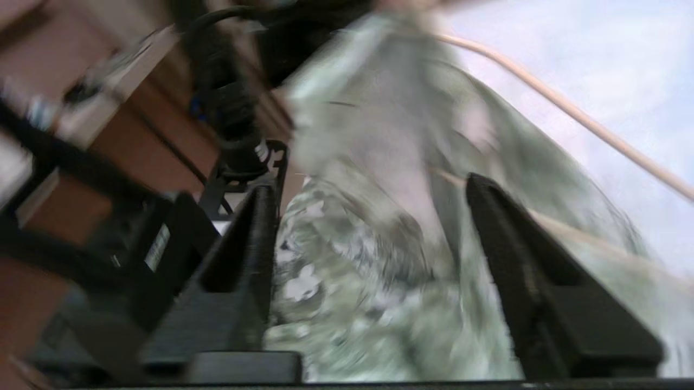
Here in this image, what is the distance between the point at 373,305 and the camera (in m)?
0.378

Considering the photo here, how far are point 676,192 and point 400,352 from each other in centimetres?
28.7

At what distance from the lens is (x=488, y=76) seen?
1.776 ft

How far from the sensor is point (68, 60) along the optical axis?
4.069 ft

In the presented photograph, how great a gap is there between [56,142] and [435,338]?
359 millimetres

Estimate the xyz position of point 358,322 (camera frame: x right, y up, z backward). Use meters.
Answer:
(0.011, -0.135, -0.373)

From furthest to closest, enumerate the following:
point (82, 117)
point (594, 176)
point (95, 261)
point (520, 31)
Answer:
point (82, 117)
point (520, 31)
point (594, 176)
point (95, 261)

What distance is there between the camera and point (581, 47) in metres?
0.488

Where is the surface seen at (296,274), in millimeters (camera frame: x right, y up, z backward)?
(-65, -99, -442)

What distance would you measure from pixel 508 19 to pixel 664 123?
35.8 cm

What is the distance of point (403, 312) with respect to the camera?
0.354 meters

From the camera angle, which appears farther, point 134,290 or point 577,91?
point 577,91

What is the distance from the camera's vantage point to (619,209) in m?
0.319

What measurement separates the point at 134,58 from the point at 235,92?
95.1 cm

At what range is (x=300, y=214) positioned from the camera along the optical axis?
489mm

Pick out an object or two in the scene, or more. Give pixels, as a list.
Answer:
- hanger (569,111)
- shirt (379,227)

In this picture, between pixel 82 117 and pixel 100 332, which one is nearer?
pixel 100 332

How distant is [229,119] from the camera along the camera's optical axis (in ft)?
1.889
